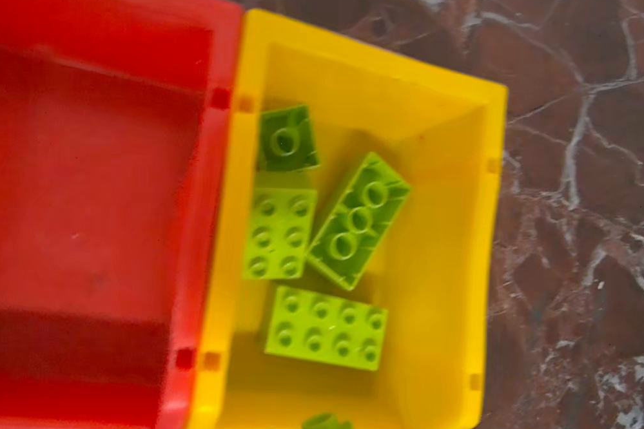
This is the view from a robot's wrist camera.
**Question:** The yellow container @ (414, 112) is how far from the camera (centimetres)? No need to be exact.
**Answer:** 21

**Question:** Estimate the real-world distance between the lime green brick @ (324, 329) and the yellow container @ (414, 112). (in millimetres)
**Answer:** 112

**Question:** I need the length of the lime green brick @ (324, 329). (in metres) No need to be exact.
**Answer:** 0.06

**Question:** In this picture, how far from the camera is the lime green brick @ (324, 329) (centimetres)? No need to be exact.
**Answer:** 23

